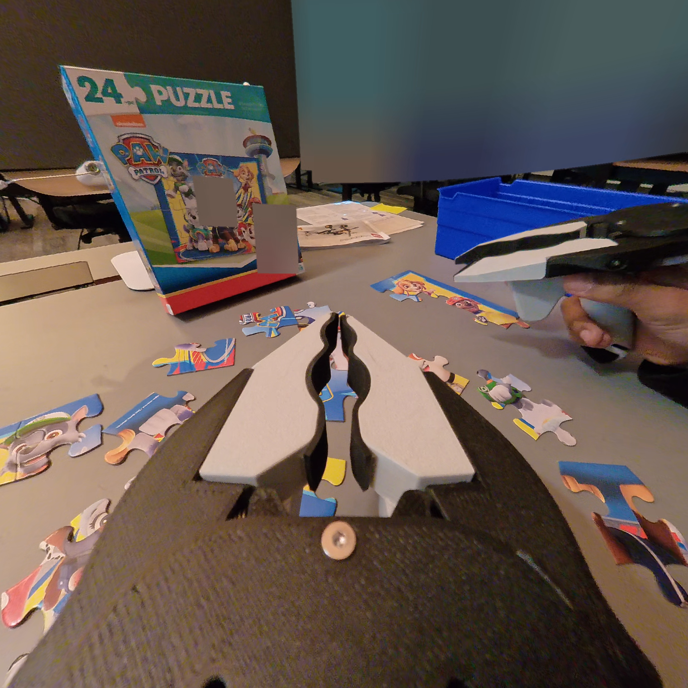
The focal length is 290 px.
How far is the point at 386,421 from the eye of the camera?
0.255ft

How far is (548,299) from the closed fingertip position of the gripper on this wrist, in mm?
180

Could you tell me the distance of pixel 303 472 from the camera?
7.0 cm

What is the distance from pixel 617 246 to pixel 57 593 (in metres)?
0.367

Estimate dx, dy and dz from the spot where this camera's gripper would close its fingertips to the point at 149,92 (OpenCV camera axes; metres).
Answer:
(-0.178, -0.216, 0.112)

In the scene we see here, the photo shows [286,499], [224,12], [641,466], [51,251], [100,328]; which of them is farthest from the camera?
[51,251]

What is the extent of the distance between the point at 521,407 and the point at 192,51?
51.3 centimetres

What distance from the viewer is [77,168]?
0.295 m

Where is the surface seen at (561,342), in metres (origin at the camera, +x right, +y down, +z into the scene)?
(0.232, -0.001, 0.307)

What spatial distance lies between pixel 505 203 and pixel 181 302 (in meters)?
0.425

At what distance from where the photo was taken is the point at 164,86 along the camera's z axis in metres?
0.271

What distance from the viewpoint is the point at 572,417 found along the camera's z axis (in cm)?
22.8

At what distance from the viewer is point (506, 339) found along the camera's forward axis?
0.309m

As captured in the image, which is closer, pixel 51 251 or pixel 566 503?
pixel 566 503

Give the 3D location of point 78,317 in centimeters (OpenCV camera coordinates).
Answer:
(-30.3, -3.0, 32.9)

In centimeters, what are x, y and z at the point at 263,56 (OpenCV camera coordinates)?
(-10.6, -37.6, 37.8)

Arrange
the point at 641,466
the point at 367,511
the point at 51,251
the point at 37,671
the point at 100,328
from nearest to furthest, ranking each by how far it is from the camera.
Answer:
the point at 37,671 → the point at 367,511 → the point at 641,466 → the point at 100,328 → the point at 51,251

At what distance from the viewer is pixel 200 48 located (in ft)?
1.108

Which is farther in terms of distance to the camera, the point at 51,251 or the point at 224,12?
the point at 51,251

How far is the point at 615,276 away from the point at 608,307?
49 mm

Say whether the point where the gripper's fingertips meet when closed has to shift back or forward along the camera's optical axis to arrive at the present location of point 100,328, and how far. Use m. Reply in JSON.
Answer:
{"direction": "forward", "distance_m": 0.160}

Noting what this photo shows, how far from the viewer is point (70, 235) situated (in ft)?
8.809

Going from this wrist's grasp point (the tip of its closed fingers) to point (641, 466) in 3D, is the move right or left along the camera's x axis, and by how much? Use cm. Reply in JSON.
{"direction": "right", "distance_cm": 20.1}

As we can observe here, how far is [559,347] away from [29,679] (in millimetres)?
376

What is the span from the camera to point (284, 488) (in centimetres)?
6.8

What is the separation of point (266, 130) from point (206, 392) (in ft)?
1.005
